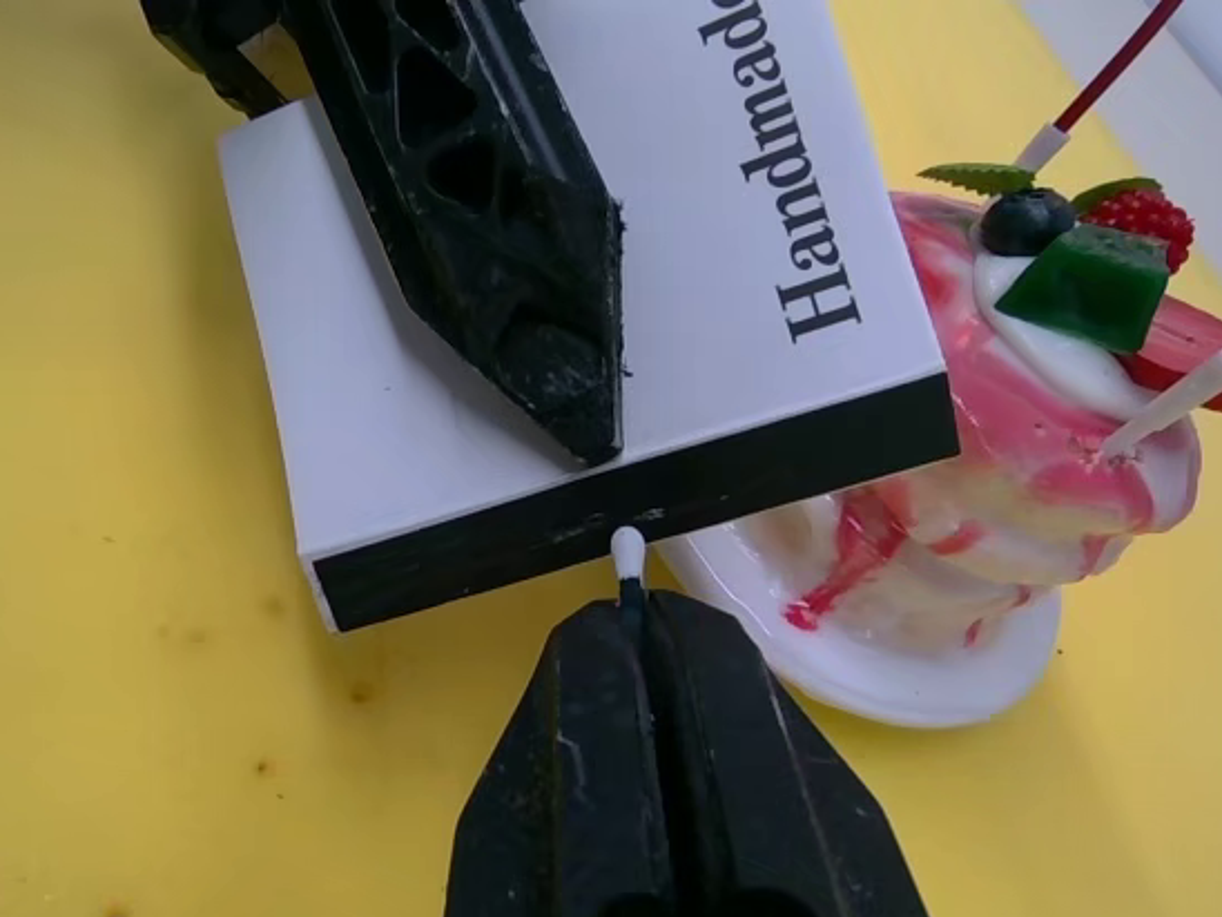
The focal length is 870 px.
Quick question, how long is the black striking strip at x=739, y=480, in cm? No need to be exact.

8 centimeters

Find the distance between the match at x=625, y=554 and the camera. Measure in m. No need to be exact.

0.11 meters

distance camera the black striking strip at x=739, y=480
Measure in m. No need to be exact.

0.11 meters

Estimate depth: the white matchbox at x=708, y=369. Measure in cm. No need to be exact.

11 centimeters

